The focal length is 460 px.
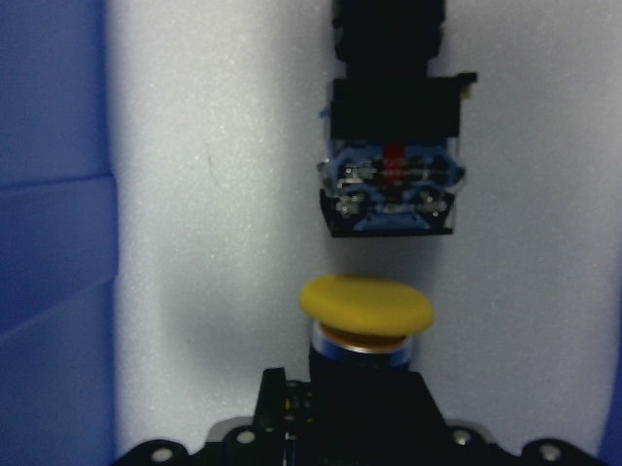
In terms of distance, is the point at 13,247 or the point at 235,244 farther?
the point at 235,244

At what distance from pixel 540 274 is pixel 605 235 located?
2.6cm

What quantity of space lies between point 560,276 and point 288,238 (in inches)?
3.93

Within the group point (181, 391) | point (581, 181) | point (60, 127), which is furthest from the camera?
point (181, 391)

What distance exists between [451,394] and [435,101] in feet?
0.37

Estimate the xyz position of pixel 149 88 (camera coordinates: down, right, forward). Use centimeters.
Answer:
(-5.0, -5.9, 15.8)

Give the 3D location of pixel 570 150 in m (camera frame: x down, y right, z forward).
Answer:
(-0.028, 0.087, 0.156)

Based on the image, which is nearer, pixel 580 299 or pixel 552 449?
pixel 552 449

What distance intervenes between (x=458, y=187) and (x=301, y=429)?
0.08 m

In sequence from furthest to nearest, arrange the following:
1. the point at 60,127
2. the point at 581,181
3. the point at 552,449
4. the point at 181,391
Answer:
the point at 181,391
the point at 581,181
the point at 60,127
the point at 552,449

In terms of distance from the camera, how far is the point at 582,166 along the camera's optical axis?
6.17 inches

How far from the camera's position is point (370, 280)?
160mm

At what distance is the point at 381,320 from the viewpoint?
0.451 feet

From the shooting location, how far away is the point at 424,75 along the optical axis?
13.3 cm

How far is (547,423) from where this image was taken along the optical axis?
17.6 cm

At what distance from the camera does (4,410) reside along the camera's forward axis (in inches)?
4.69

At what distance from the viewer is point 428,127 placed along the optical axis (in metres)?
0.12

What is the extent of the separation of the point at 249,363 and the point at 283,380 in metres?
0.03

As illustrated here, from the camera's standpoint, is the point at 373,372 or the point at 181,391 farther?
the point at 181,391

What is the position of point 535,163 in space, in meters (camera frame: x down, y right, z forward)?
(-0.024, 0.075, 0.157)

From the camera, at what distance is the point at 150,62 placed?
156 mm

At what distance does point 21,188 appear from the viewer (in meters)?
0.12

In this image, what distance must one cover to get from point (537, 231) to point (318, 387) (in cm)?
9.4
